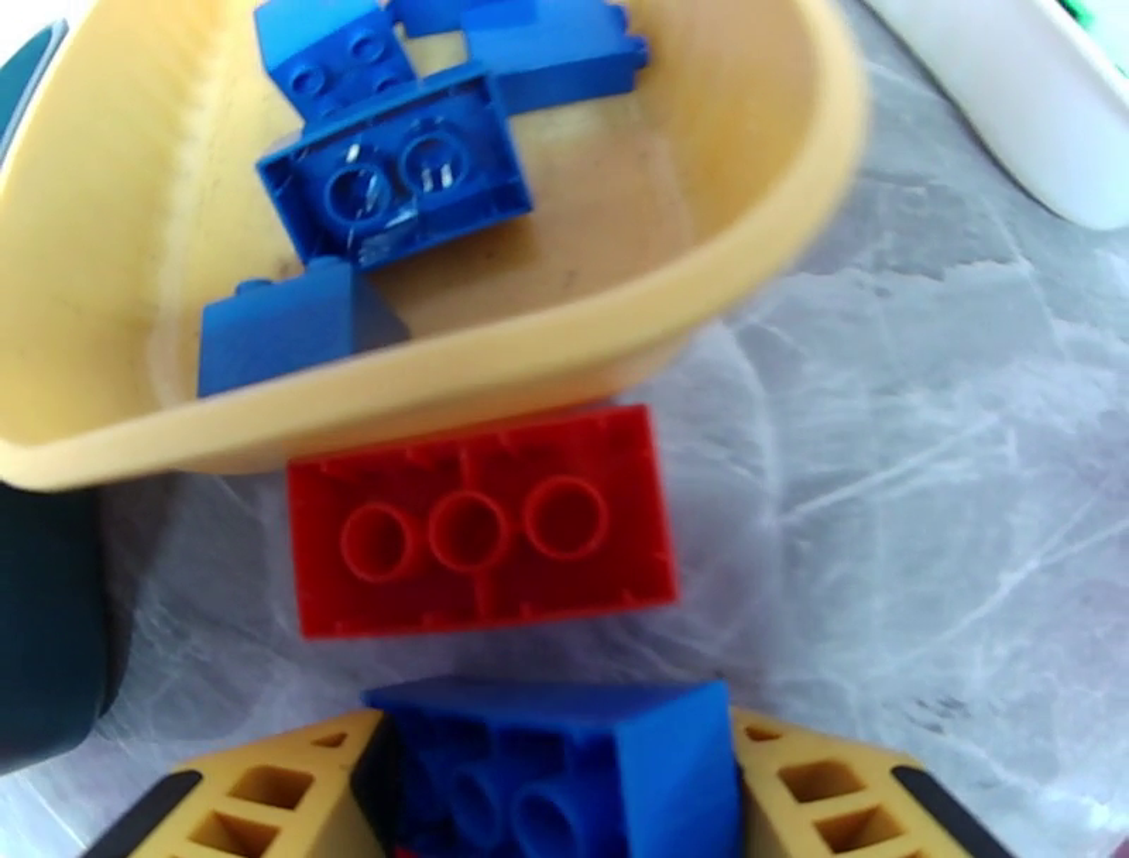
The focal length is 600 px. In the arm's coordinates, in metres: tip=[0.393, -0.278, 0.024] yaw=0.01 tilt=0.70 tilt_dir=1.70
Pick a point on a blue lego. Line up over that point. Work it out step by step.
Blue lego: pixel (621, 735)
Where the gripper would land: (562, 733)
Error right in the image ~ 0.009 m
Error up in the image ~ 0.010 m
Image right, in the arm's axes = (cos(yaw), sin(yaw)) = (cos(0.01), sin(0.01)) = (1.000, 0.010)
Image up, in the arm's axes = (-sin(yaw), cos(yaw)) = (-0.010, 1.000)
Move = error right * image right + error up * image up = 0.009 * (1.000, 0.010) + 0.010 * (-0.010, 1.000) = (0.009, 0.010) m
Goal = tip + move = (0.393, -0.278) + (0.009, 0.010) = (0.402, -0.268) m
Length of the move = sqrt(0.009**2 + 0.010**2) = 0.013 m
Lined up already (within 0.02 m)? 0.013 < 0.02, so yes
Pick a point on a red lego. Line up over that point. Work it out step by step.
Red lego: pixel (480, 524)
Where the gripper would land: (562, 733)
Error right in the image ~ -0.014 m
Error up in the image ~ 0.035 m
Image right, in the arm's axes = (cos(yaw), sin(yaw)) = (cos(0.01), sin(0.01)) = (1.000, 0.010)
Image up, in the arm's axes = (-sin(yaw), cos(yaw)) = (-0.010, 1.000)
Move = error right * image right + error up * image up = -0.014 * (1.000, 0.010) + 0.035 * (-0.010, 1.000) = (-0.014, 0.035) m
Goal = tip + move = (0.393, -0.278) + (-0.014, 0.035) = (0.379, -0.243) m
Length of the move = sqrt((-0.014)**2 + 0.035**2) = 0.038 m
Lined up already (within 0.02 m)? 0.038 >= 0.02, so no
